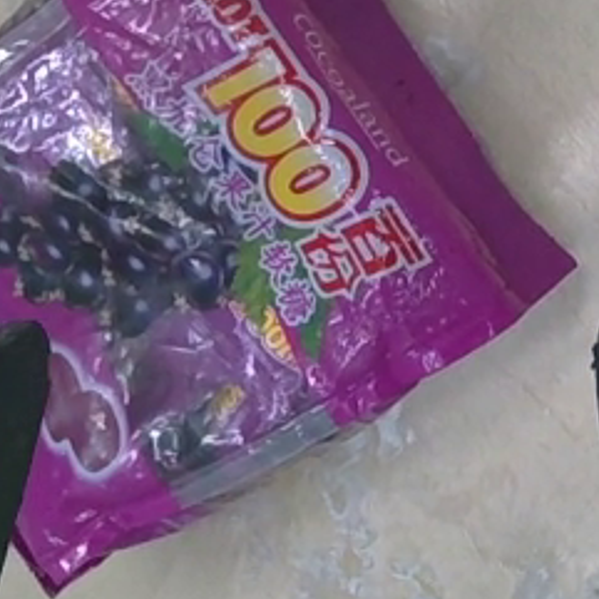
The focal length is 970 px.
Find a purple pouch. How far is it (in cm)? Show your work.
Position in the image: (187, 170)
Edge pixels: (34, 8), (319, 439)
Size in the image = sqrt((319 - 34)^2 + (439 - 8)^2) = 517 px
True size ≈ 12.6 cm
Distance = focal length * true size / size in the image = 970 * 12.6 / 517 = 23.6 cm
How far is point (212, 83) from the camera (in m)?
0.23
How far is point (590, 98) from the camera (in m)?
0.25
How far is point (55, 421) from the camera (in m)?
0.25
